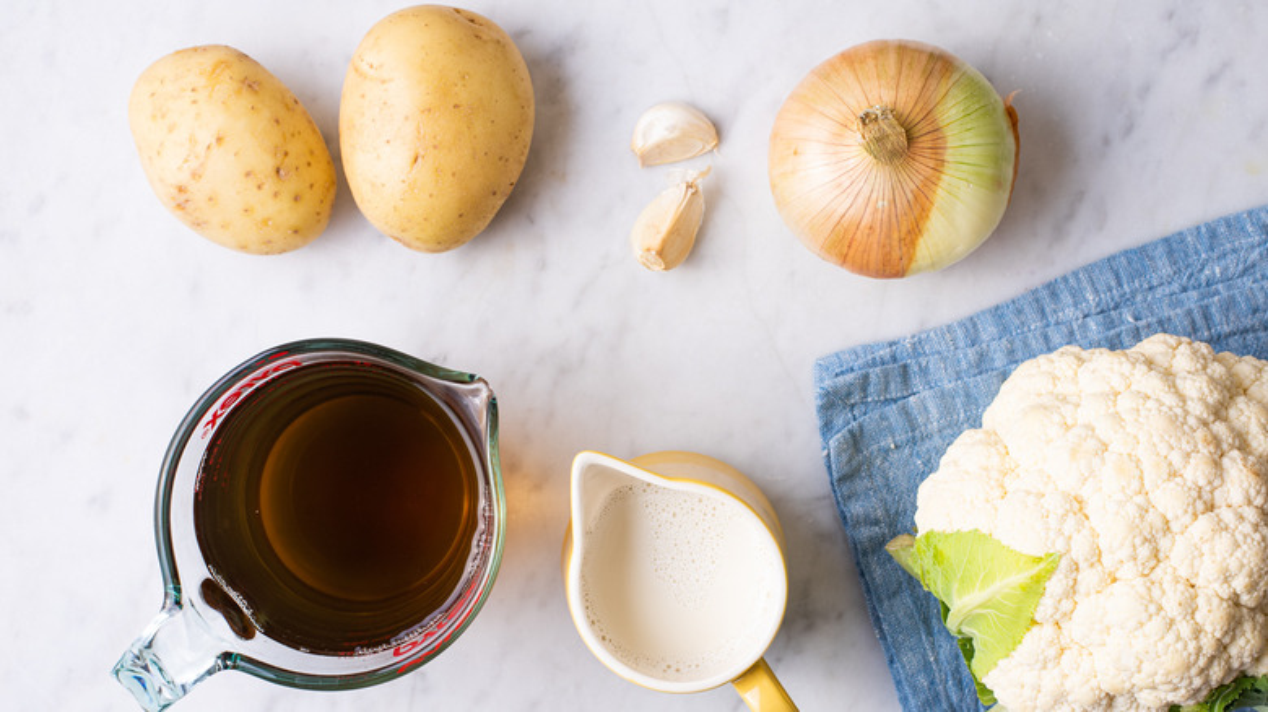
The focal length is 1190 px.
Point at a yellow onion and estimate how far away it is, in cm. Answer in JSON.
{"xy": [893, 158], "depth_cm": 40.7}
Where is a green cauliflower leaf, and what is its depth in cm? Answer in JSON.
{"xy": [977, 590], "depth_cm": 40.0}
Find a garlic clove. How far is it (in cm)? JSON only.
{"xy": [670, 225], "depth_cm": 44.9}
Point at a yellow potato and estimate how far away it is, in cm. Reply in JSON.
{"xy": [231, 150], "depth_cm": 41.8}
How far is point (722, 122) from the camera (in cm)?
46.6
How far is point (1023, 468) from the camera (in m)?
0.405
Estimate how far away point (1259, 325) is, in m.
0.451
